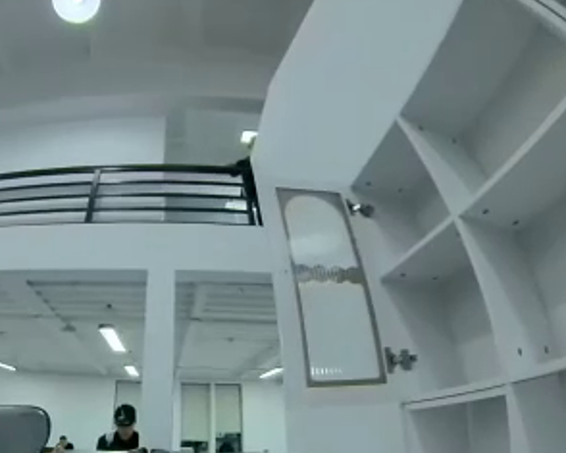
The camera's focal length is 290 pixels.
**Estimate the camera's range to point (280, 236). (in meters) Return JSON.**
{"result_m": 0.80}

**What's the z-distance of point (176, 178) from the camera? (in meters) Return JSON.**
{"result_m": 2.89}

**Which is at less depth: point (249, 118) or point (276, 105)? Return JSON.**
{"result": "point (276, 105)"}

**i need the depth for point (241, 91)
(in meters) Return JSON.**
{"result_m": 3.82}

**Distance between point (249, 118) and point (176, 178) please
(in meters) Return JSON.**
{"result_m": 1.63}

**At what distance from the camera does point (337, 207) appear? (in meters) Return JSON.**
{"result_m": 0.94}

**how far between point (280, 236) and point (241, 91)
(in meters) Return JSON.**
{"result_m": 3.51}

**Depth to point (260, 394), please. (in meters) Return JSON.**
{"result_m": 5.37}

